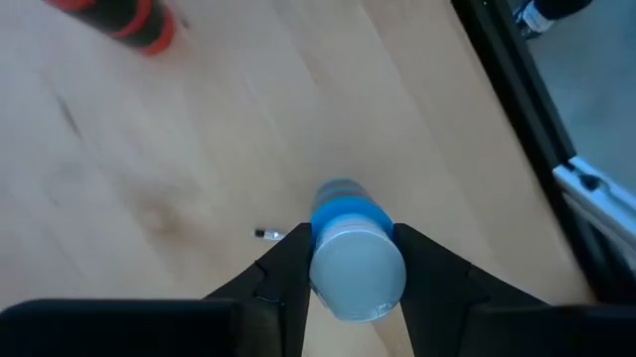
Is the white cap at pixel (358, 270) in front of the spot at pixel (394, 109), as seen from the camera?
yep
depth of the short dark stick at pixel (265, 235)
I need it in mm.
202 millimeters
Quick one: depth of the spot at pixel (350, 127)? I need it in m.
0.20 meters
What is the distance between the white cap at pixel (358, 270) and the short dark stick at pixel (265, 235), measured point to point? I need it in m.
0.12 meters
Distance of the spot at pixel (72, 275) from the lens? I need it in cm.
20 centimeters
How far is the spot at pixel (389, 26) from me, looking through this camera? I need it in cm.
19 centimeters
